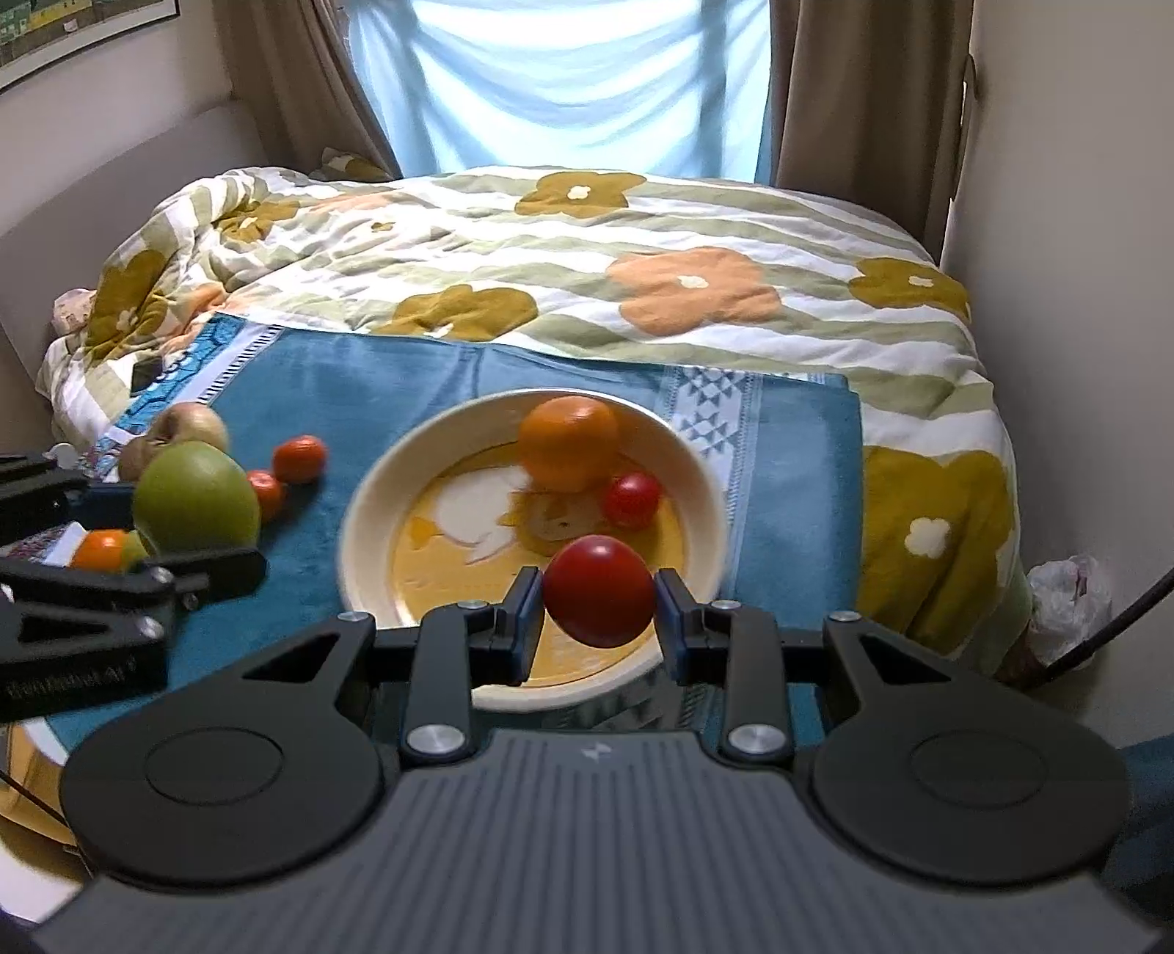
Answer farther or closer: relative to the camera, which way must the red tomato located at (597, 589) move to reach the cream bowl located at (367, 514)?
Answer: farther
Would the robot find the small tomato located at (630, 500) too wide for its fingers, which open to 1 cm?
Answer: yes
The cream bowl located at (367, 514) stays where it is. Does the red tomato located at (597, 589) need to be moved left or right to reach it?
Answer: left
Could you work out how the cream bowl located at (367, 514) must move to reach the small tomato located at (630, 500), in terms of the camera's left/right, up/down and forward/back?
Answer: 14.6 cm to the right / 0.9 cm up / 0.1 cm forward
